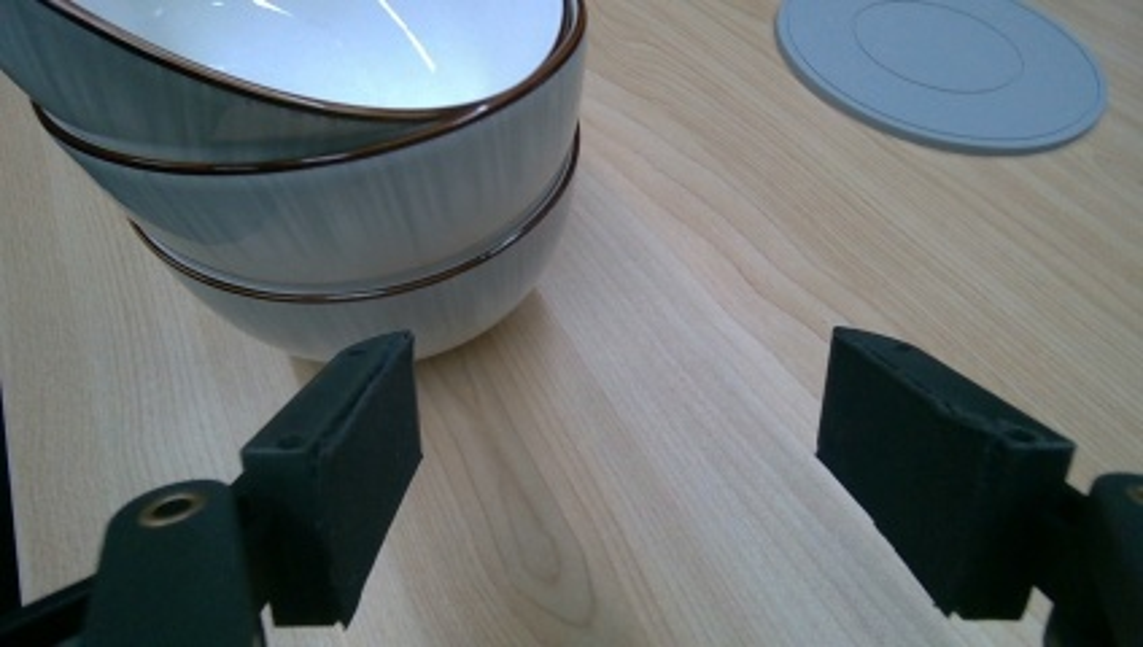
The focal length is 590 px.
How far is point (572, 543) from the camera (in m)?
0.160
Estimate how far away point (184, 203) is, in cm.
10.0
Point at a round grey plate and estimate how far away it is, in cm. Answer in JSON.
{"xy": [966, 74], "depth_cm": 28.3}
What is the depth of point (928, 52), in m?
0.292
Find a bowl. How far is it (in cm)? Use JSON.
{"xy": [451, 303], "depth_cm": 13.5}
